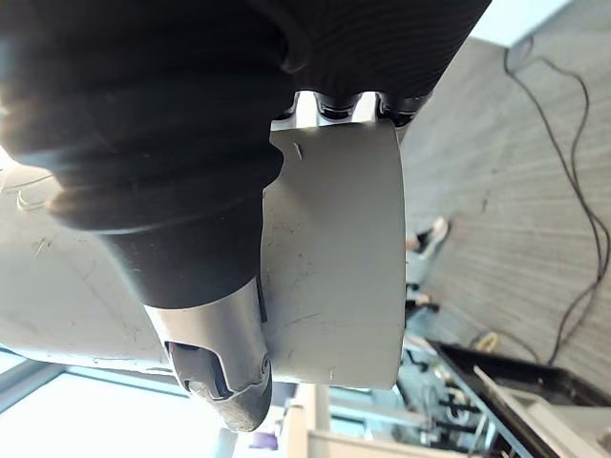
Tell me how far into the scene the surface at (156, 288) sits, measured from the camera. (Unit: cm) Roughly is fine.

roughly 6 centimeters

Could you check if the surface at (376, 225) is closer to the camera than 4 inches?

yes

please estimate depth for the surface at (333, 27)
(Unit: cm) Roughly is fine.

roughly 6 centimeters

